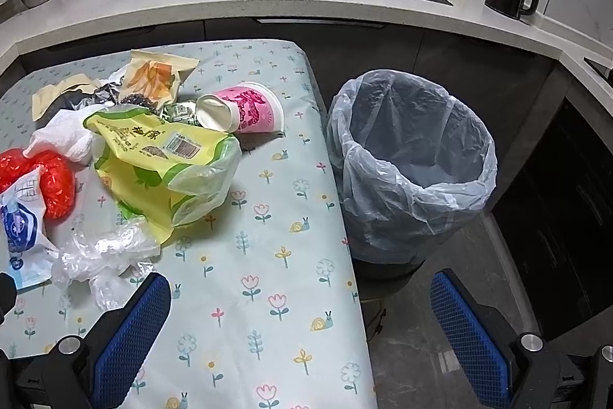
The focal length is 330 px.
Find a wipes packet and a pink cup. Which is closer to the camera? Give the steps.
Wipes packet: at (32, 253), depth ~ 24.0 cm
Pink cup: at (245, 108), depth ~ 33.4 cm
Comparison: 24.0 < 33.4
Closer: wipes packet
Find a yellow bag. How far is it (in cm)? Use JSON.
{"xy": [169, 172], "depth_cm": 23.4}
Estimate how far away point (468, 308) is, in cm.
8.3
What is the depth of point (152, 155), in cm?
24.6
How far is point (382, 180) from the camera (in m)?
0.35
